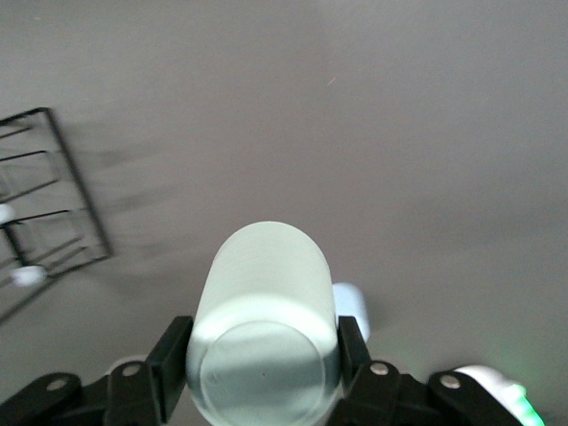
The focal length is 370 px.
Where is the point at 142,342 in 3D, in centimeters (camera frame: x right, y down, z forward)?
(-22.5, 20.5, 58.9)

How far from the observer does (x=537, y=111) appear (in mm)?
516

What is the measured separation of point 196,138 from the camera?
1.671ft

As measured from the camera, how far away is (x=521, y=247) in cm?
56.9

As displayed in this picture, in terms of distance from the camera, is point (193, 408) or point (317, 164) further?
point (193, 408)

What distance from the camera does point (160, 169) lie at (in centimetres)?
51.9

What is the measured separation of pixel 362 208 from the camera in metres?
0.544

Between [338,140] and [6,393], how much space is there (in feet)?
2.199

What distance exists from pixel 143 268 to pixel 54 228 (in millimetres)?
140

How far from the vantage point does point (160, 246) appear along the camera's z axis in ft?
1.800

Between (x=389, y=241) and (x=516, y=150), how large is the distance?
0.223m

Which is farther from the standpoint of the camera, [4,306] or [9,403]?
[4,306]

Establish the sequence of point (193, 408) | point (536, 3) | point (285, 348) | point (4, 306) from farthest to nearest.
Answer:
point (193, 408) > point (4, 306) > point (536, 3) > point (285, 348)

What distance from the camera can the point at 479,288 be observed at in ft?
1.920

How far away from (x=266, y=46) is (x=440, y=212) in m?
0.342

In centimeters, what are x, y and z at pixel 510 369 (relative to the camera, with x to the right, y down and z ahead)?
(38.4, 26.5, 62.8)

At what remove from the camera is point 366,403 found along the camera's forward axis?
95 millimetres

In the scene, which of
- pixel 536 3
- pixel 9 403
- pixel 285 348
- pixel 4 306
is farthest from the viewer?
pixel 4 306

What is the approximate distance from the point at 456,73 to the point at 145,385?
53.5 centimetres

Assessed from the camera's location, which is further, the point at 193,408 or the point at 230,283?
the point at 193,408

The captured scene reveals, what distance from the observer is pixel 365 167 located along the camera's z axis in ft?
1.732

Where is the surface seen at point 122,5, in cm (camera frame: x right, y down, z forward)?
(-20.6, -26.4, 46.2)

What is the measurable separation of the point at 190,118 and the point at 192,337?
0.417 m
